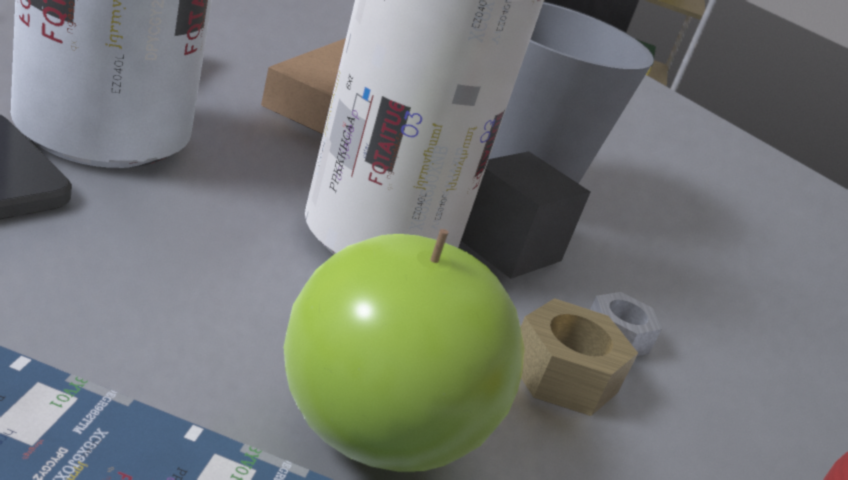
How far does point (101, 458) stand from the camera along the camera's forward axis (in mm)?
232

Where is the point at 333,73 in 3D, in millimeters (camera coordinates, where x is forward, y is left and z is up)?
(476, 48, 89)

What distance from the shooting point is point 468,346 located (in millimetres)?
241

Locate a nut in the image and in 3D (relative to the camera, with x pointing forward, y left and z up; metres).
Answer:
(569, 368), at (0.316, -0.052, -0.046)

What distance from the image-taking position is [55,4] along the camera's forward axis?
33.7cm

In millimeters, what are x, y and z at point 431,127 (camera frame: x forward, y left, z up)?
(326, -3, 41)

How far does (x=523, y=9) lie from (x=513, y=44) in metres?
0.013

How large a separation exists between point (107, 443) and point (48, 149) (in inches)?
6.97

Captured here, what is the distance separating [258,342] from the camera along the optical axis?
1.013 ft

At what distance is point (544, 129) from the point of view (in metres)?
0.421

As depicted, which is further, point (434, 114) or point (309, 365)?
point (434, 114)

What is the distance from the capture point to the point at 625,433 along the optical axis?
12.67 inches

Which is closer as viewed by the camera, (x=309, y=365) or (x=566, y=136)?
(x=309, y=365)

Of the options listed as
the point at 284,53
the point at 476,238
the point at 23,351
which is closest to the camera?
the point at 23,351

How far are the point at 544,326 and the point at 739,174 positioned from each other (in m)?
0.312

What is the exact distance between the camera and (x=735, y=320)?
0.415 m

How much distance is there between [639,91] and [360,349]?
49.8 centimetres

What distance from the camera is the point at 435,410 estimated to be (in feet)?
0.785
